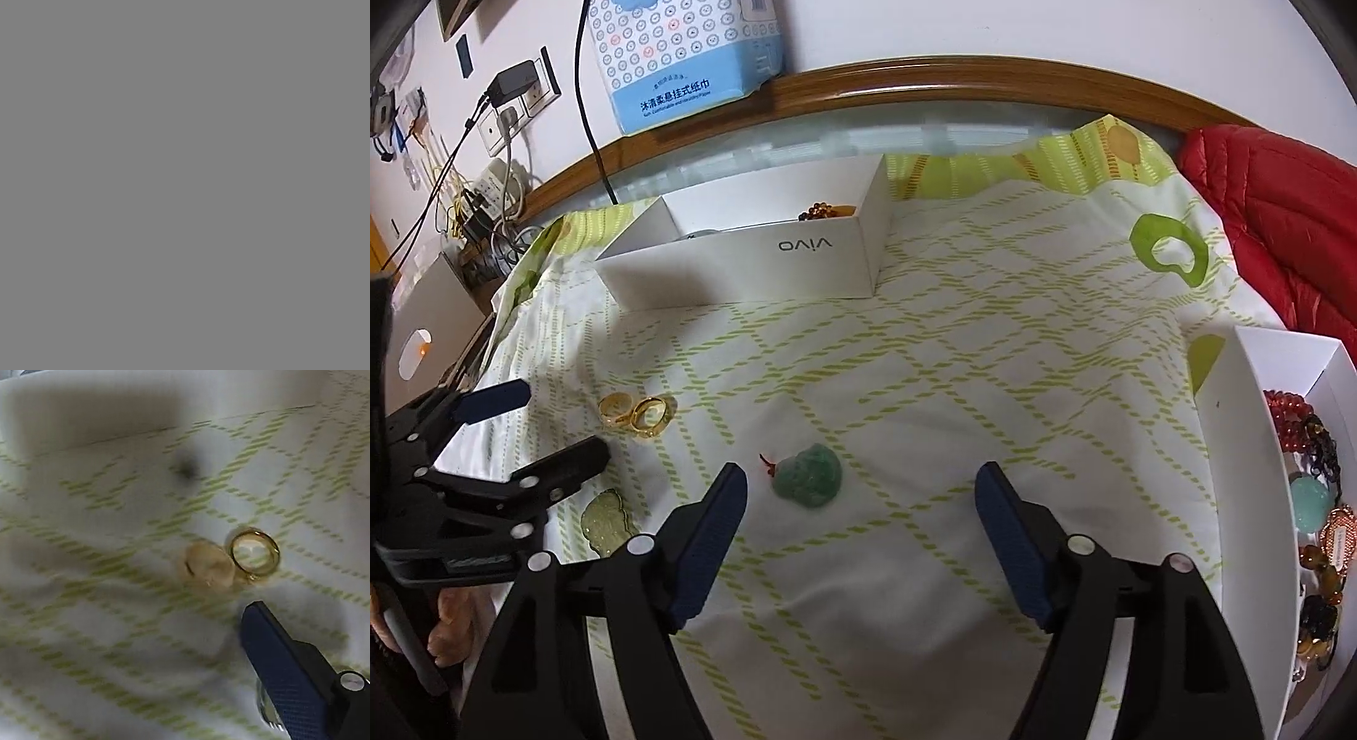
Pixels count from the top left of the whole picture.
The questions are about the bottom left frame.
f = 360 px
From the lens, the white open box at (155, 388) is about 15 centimeters away.
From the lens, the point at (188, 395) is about 16 centimeters away.
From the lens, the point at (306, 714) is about 8 centimeters away.
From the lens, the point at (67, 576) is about 13 centimeters away.
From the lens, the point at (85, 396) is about 14 centimeters away.
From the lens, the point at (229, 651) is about 12 centimeters away.
